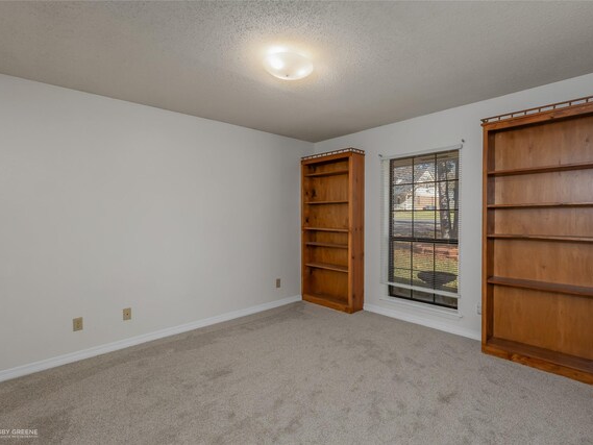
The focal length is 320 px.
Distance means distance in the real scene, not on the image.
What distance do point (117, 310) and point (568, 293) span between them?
4003 millimetres

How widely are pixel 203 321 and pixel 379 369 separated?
6.88 feet

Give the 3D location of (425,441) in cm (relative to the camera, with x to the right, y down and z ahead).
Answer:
(74, 126, 184)

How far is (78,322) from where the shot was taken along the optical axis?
292 centimetres

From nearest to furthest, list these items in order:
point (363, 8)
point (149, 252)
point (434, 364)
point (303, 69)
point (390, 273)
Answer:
point (363, 8) → point (303, 69) → point (434, 364) → point (149, 252) → point (390, 273)

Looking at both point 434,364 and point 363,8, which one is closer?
point 363,8

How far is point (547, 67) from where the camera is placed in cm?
250

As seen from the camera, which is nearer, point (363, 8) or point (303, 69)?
point (363, 8)

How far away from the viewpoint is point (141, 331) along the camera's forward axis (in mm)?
3310

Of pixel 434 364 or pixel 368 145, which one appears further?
pixel 368 145

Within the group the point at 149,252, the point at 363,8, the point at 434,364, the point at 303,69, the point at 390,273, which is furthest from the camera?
the point at 390,273

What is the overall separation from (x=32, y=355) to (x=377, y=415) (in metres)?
2.82

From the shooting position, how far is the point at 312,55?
2.29 metres

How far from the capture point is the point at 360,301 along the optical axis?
4302 millimetres

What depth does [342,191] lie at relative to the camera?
15.1 ft

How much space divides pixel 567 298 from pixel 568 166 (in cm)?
112

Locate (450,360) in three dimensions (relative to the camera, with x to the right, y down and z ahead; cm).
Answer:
(137, 122, 284)

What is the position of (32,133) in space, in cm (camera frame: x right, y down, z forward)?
(-221, -74, 268)

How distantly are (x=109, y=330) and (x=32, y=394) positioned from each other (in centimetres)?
80

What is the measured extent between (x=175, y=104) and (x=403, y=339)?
3.38 m

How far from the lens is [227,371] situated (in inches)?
105

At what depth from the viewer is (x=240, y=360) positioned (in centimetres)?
286

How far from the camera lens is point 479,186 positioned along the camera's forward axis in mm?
3288
